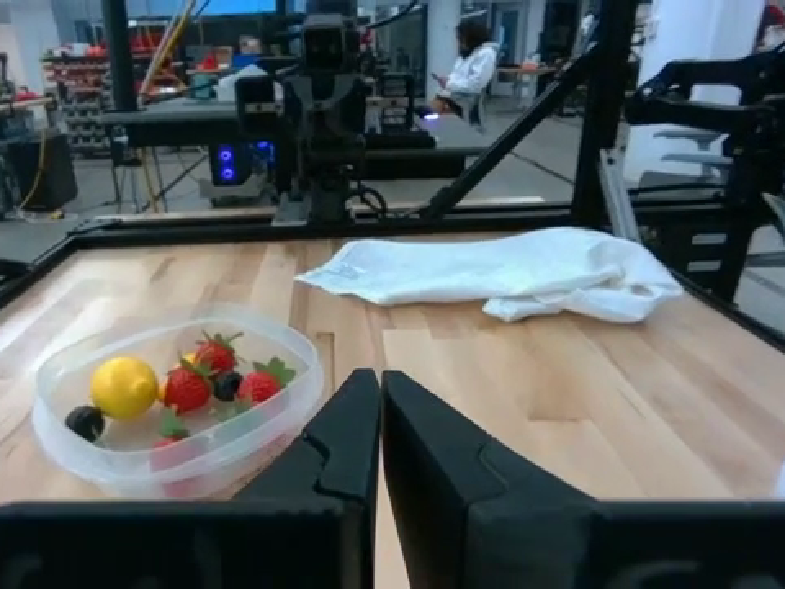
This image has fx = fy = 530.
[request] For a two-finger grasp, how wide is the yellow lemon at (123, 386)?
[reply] Probably around 43mm.
